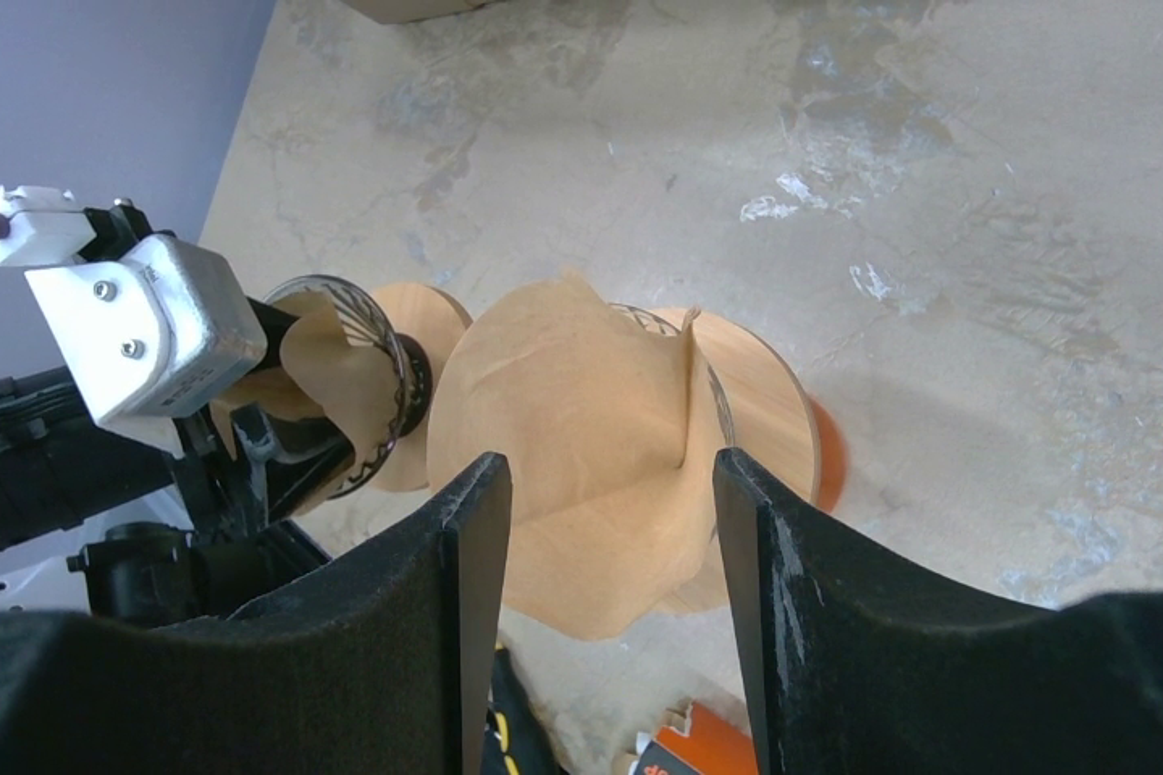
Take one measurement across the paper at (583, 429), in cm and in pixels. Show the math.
True span ~ 8.9 cm
Opposite edges: (528, 613), (619, 314)
Apparent span = sqrt((619 - 528)**2 + (613 - 314)**2) = 313 px
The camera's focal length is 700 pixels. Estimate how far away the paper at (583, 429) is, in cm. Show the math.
Distance = focal length * true span / apparent span = 700 * 8.9 / 313 = 19.9 cm
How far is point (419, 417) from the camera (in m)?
0.359
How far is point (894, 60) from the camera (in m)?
0.378
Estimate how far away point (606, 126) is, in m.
0.465
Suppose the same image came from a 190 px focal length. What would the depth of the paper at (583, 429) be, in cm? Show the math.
Distance = focal length * true span / apparent span = 190 * 8.9 / 313 = 5.4 cm
